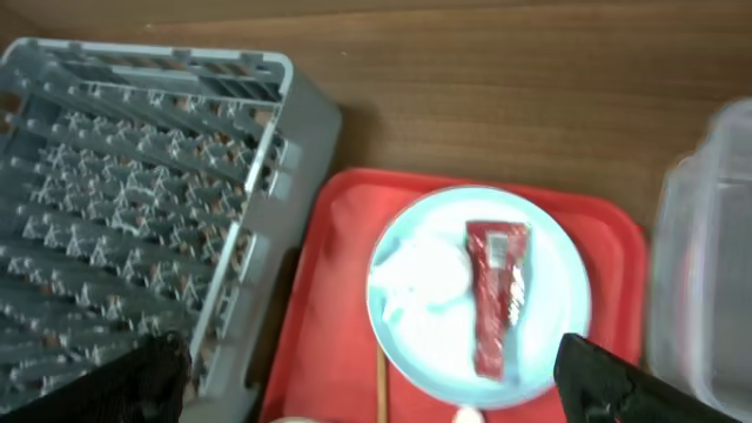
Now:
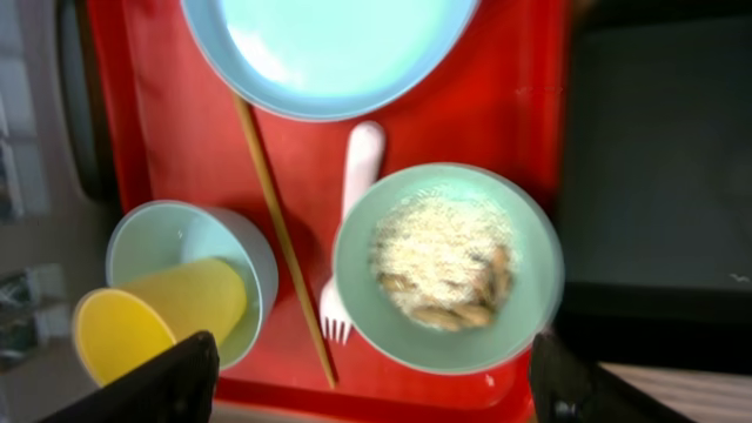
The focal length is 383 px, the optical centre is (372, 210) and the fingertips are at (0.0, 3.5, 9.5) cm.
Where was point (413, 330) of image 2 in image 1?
out of view
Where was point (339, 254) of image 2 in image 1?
out of view
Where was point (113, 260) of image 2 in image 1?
out of view
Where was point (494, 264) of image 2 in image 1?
out of view
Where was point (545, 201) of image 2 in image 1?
out of view
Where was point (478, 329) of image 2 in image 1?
out of view
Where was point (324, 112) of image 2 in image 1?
[440, 390]
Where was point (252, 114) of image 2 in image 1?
[386, 368]
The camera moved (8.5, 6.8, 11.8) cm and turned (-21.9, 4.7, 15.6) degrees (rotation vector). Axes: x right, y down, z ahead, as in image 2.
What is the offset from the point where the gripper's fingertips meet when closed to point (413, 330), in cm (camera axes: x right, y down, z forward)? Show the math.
Match in image 1: out of view, so can't triangulate
Depth by eye ~ 24.6 cm
Right of the camera = (x - centre x) * depth / focal length = (413 - 372) * 24.6 / 383 = 2.6 cm
Down from the camera = (y - centre y) * depth / focal length = (330 - 210) * 24.6 / 383 = 7.7 cm
From the fingertips = (right, down, depth) - fingertips = (2.6, 7.7, 24.6) - (0.0, 3.5, 9.5) = (2.6, 4.2, 15.1) cm
Between the fingers? no
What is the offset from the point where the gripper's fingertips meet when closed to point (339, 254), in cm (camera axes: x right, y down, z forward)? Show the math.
Match in image 1: out of view, so can't triangulate
Depth by eye ~ 23.3 cm
Right of the camera = (x - centre x) * depth / focal length = (339 - 372) * 23.3 / 383 = -2.0 cm
Down from the camera = (y - centre y) * depth / focal length = (254 - 210) * 23.3 / 383 = 2.7 cm
From the fingertips = (right, down, depth) - fingertips = (-2.0, 2.7, 23.3) - (0.0, 3.5, 9.5) = (-2.0, -0.8, 13.8) cm
Between the fingers? no
